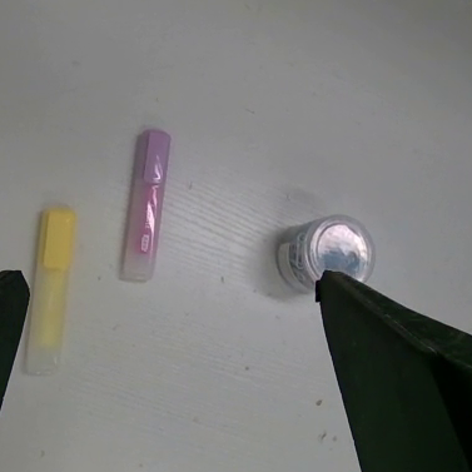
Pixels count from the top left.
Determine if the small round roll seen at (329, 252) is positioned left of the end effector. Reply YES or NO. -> NO.
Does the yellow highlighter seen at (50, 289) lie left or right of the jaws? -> Left, that's it.
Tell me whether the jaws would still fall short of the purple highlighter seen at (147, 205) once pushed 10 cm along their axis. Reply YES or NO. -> YES.
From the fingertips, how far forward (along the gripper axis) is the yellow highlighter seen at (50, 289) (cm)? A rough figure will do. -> 10 cm ahead.
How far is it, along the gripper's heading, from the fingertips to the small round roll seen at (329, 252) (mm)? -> Approx. 140 mm.
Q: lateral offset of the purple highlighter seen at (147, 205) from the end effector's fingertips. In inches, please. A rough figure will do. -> Best guess: 1 in left.
